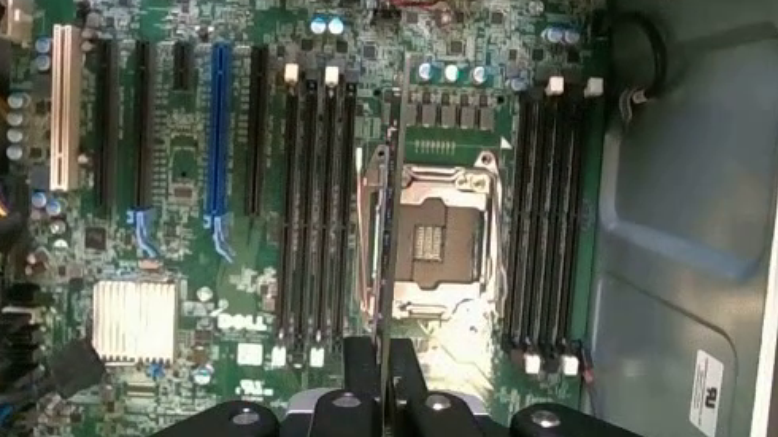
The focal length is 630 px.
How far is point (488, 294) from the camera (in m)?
0.34
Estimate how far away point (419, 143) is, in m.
0.34
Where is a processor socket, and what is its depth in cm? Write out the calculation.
Location: (448, 220)
Endpoints: (447, 167), (447, 318)
Apparent span = 318 - 167 = 151 px
True span ~ 8.3 cm
Distance from the camera = focal length * true span / apparent span = 630 * 8.3 / 151 = 34.6 cm
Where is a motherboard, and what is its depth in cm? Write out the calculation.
Location: (251, 150)
Endpoints: (31, 213), (596, 208)
Apparent span = sqrt((596 - 31)**2 + (213 - 208)**2) = 565 px
True span ~ 30.6 cm
Distance from the camera = focal length * true span / apparent span = 630 * 30.6 / 565 = 34.1 cm
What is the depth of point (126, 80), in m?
0.34
